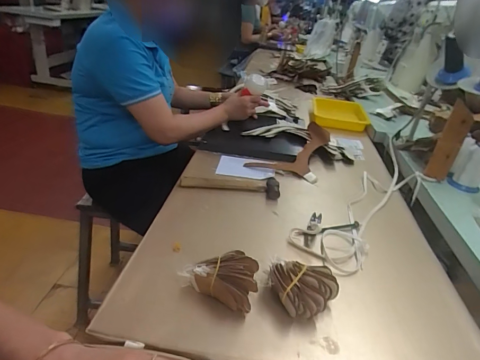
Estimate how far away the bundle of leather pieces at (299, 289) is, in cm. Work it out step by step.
Opposite edges: (271, 288), (339, 288)
True size parallel to the image plane: about 9.7 cm
Size in the image = 339 - 271 = 68 px
Focal length: about 330 px
Depth = focal length * true size / size in the image = 330 * 9.7 / 68 = 47.1 cm
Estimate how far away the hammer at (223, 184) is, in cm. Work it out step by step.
Opposite edges: (181, 177), (279, 191)
True size parallel to the image plane: about 22.3 cm
Size in the image = sqrt((279 - 181)^2 + (191 - 177)^2) = 99 px
Depth = focal length * true size / size in the image = 330 * 22.3 / 99 = 74.3 cm
